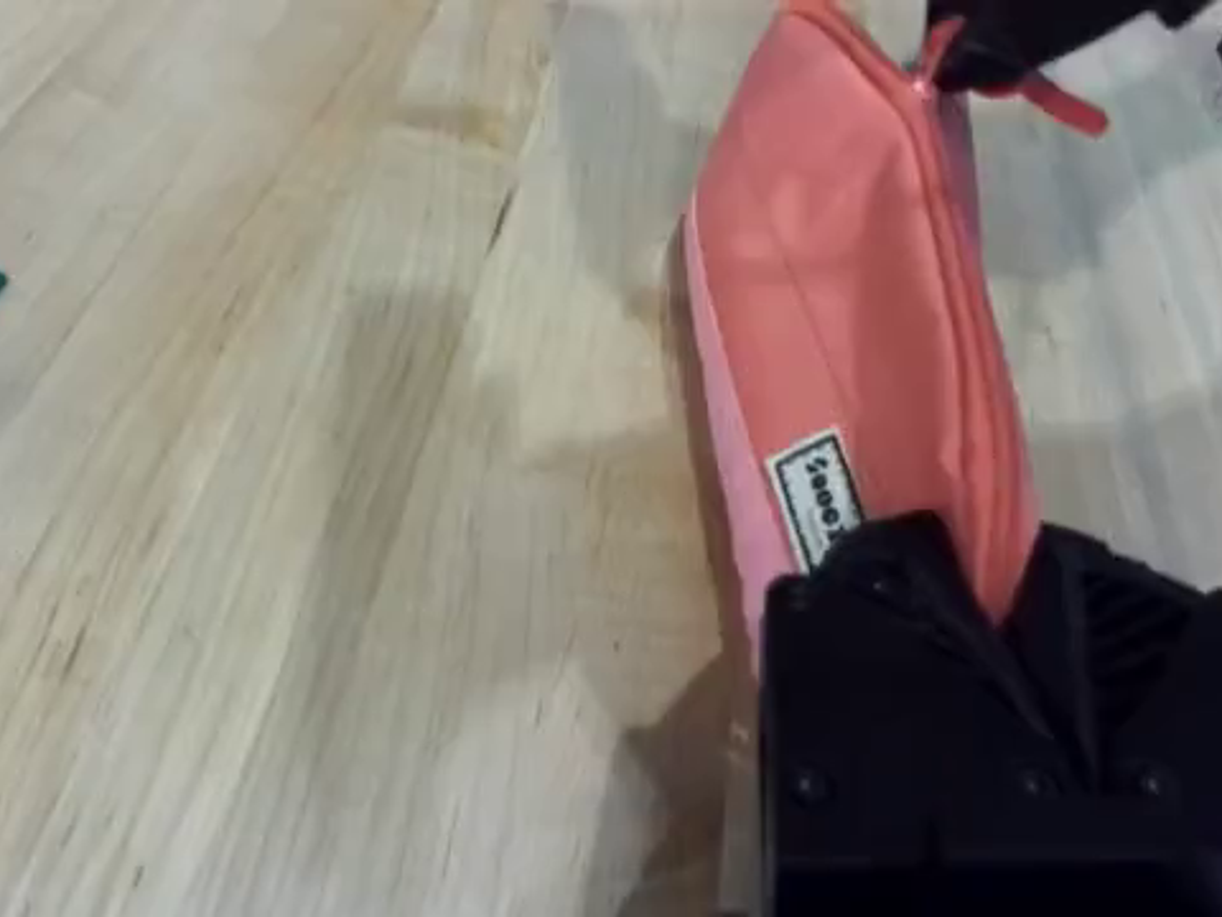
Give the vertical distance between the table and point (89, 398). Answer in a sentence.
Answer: It's 0 mm up.
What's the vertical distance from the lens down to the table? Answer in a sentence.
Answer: The camera is at 219 mm.
